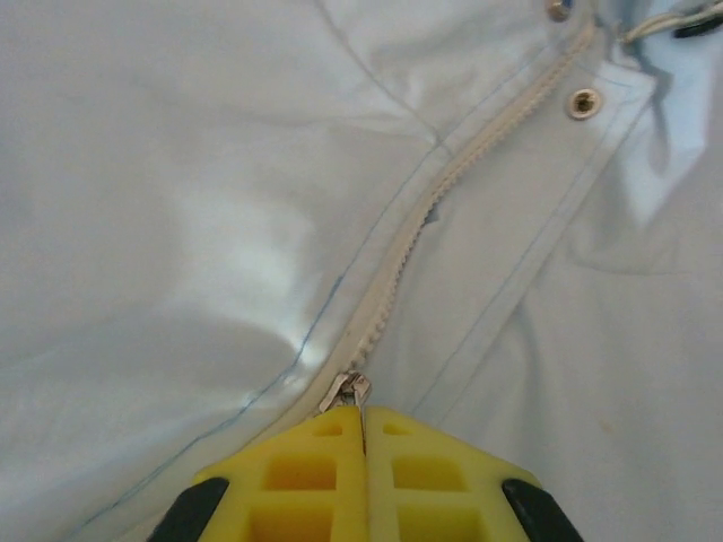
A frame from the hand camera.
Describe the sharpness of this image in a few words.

Somewhat soft and blurry

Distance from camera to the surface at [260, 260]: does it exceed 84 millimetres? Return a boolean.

true

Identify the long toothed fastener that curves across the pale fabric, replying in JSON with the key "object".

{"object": "zipper"}

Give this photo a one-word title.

Unfastening

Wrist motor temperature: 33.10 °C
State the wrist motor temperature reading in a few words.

33.10 °C

